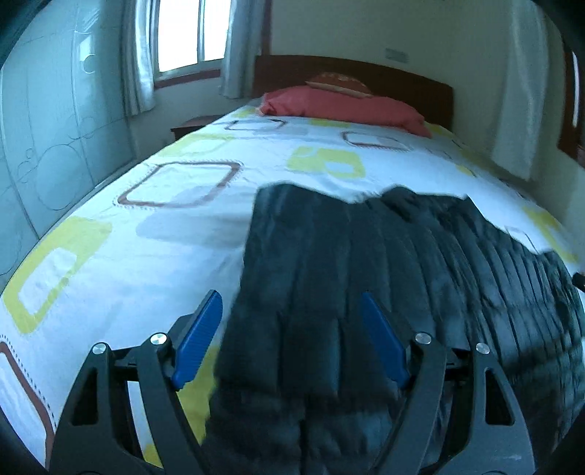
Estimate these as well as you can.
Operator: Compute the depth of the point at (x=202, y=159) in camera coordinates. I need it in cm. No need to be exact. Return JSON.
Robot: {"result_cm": 50}
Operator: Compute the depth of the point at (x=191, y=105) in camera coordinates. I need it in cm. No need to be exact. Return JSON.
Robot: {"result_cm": 143}
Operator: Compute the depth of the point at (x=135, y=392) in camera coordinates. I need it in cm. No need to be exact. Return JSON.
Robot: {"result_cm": 12}
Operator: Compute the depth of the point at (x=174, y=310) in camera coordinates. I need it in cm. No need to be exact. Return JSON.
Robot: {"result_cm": 19}
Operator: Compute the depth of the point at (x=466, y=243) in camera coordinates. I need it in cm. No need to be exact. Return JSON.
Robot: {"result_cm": 25}
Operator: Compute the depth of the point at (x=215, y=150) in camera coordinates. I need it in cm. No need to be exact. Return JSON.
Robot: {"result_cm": 55}
